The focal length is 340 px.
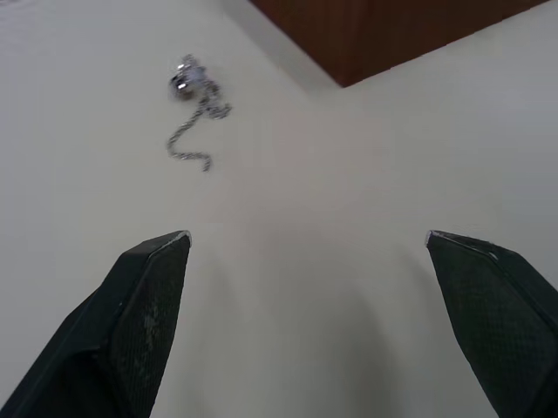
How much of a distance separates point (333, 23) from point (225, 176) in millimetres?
101

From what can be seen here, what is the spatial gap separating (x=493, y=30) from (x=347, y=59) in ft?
0.40

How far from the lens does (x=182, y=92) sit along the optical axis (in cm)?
18.9

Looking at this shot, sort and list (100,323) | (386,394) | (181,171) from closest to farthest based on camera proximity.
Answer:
(100,323), (386,394), (181,171)

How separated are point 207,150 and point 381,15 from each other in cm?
11.1

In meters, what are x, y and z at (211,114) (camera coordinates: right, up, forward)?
(-0.037, 0.052, 0.189)

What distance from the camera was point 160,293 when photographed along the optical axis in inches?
2.99

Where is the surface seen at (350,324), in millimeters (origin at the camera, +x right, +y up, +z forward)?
(26, -43, 126)

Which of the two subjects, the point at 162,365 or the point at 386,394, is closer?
the point at 162,365

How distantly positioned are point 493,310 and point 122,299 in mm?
74

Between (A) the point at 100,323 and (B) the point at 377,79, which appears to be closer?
(A) the point at 100,323

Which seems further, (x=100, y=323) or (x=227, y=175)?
(x=227, y=175)

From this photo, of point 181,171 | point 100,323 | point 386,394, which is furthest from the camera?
point 181,171

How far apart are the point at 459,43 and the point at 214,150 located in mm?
176

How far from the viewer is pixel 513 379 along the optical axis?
65 mm

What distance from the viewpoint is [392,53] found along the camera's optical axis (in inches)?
7.82

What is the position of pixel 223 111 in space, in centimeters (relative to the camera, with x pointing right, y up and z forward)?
(-3.0, 5.4, 19.1)

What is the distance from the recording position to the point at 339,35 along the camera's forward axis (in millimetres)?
183

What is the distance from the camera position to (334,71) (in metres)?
0.20

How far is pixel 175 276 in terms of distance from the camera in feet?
0.29

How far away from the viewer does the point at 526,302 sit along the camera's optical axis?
0.06m

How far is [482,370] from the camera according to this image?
7.4 centimetres

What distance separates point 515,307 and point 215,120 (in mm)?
161
